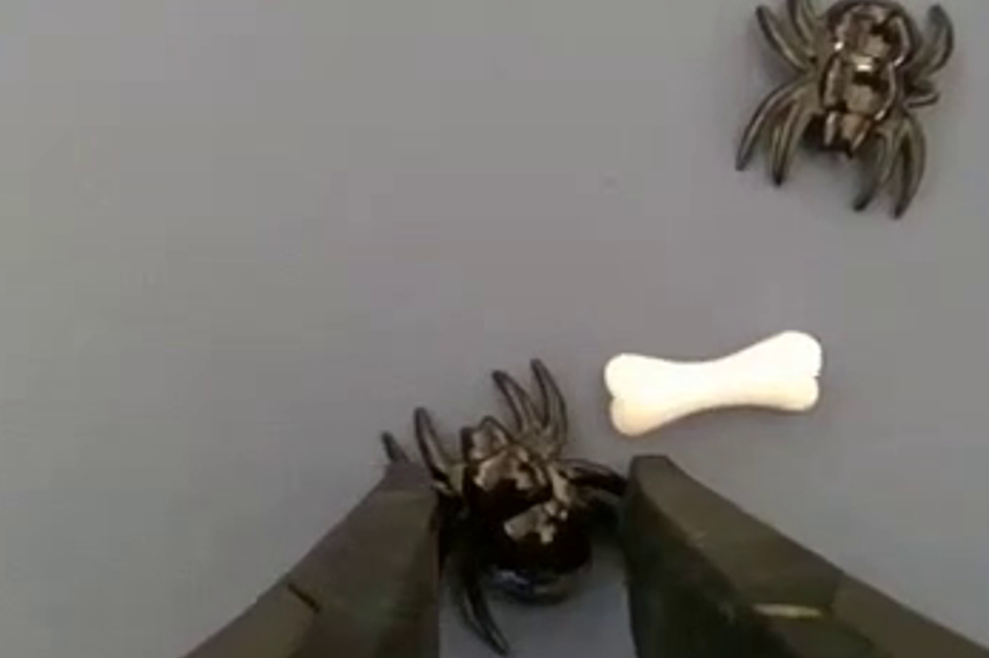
For a straight-on approach to the white bone at pixel (716, 380), what lateral and vertical repositioning does the gripper need first? (in cm)
right by 2.3 cm / up by 1.5 cm
how far do the fingers have to go forward to get to the white bone at pixel (716, 380)
(in cm)
~0.7 cm
